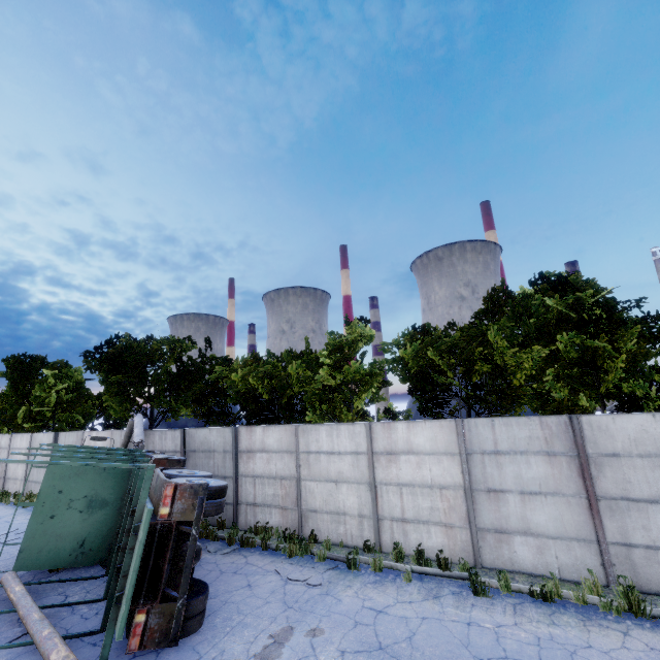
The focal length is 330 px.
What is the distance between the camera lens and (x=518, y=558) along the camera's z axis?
8.26 m

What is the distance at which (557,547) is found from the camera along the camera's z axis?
7.96 meters

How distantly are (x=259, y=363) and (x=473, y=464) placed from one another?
10570 millimetres

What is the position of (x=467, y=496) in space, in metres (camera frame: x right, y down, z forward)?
(3.74, 4.52, 8.95)

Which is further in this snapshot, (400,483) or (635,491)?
(400,483)

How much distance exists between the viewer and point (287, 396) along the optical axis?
1496 centimetres

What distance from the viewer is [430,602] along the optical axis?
23.7 ft

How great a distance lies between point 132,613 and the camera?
6.39m

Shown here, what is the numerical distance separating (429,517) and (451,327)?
9.63m

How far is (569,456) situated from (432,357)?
531cm

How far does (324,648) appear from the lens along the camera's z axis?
603 cm

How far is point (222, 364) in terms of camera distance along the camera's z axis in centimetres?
2209

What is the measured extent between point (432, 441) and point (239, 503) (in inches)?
306

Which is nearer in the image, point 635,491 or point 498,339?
point 635,491

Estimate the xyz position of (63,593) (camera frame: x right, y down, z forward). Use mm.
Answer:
(-6854, 6774, 8484)

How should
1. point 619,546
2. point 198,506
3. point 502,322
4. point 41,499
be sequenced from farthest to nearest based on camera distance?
1. point 502,322
2. point 41,499
3. point 619,546
4. point 198,506

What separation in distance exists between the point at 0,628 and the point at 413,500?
9999 mm

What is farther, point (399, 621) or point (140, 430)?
point (140, 430)

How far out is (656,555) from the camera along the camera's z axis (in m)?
7.12

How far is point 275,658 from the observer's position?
585 cm

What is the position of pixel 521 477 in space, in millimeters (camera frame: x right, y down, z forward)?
(5000, 3868, 8625)

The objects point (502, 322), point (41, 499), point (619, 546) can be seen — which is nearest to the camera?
point (619, 546)

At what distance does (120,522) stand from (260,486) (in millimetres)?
4393
